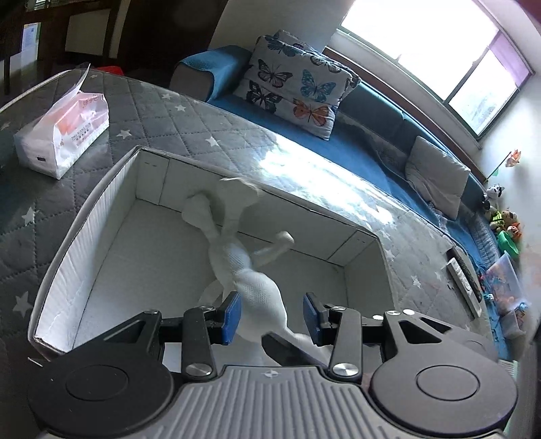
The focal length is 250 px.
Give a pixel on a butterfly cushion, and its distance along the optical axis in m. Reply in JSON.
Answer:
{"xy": [298, 84], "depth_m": 1.246}

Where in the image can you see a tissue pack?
[64,132]

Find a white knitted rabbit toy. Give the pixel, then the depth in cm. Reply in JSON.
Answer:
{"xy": [260, 297], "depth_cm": 19.7}

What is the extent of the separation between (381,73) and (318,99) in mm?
1109

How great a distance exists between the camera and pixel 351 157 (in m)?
1.378

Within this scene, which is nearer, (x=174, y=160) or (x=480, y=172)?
(x=174, y=160)

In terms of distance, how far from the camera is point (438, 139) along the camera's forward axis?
178.2 centimetres

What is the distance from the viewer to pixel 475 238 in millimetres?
1672

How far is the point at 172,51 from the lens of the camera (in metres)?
1.520

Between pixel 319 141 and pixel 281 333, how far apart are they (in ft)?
4.250

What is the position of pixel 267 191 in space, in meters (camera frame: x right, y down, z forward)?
(-0.005, -0.046, 0.247)

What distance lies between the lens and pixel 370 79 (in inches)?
63.84

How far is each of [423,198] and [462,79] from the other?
163.5cm

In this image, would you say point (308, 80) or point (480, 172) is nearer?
point (308, 80)

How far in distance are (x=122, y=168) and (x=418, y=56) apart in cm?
275.5

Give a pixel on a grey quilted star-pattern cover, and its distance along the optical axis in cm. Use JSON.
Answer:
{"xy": [189, 115], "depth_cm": 39.7}

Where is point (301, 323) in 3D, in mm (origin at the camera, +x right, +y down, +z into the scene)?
(30, 89, 254)

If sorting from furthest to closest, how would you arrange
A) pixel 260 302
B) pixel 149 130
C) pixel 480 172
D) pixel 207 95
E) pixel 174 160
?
pixel 480 172, pixel 207 95, pixel 149 130, pixel 174 160, pixel 260 302

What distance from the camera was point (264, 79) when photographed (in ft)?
4.064

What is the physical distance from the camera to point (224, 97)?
1175mm

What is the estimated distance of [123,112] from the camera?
332 millimetres
